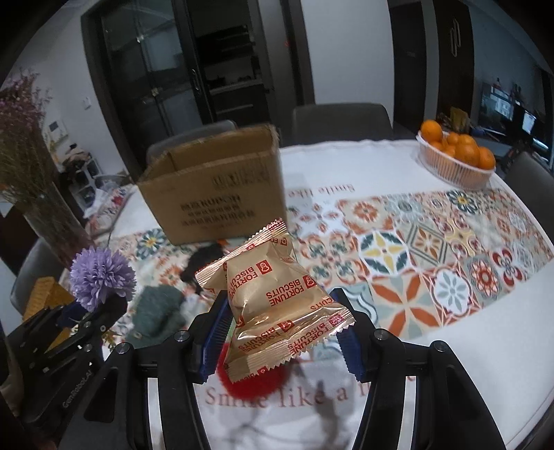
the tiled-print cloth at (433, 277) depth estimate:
262 millimetres
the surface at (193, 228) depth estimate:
353 millimetres
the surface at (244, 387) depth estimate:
175 millimetres
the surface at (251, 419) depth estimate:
179 millimetres
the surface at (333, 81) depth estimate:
1065 millimetres
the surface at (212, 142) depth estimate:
377 millimetres
